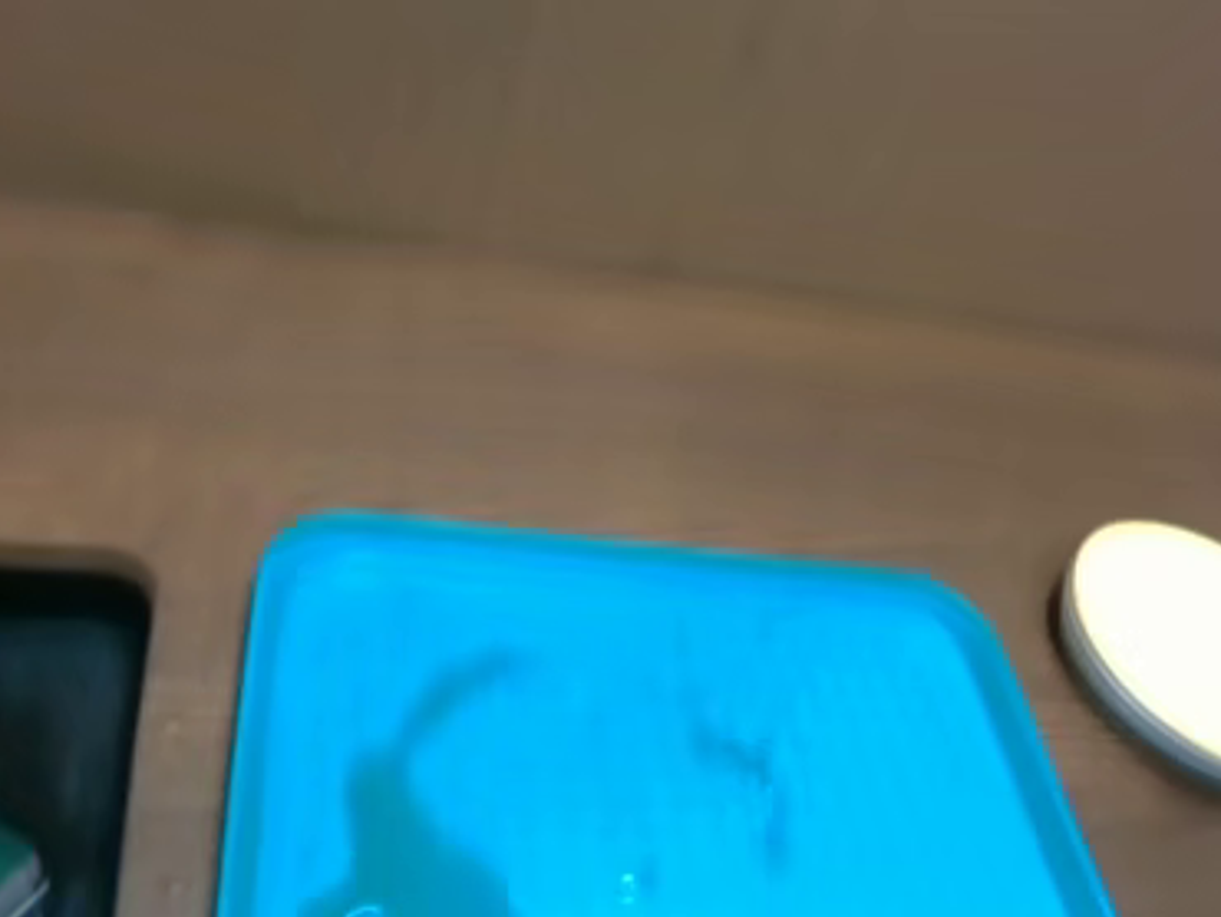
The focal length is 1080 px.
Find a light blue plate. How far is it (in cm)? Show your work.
Location: (658, 872)
Endpoints: (229, 825), (1109, 913)
Size in the image = sqrt((1109 - 229)^2 + (913 - 825)^2) = 884 px
Actual size ≈ 41.2 cm
Distance from the camera = focal length * actual size / size in the image = 1080 * 41.2 / 884 = 50.3 cm
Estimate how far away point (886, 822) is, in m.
0.528
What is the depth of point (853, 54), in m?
0.681
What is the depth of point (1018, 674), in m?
0.618
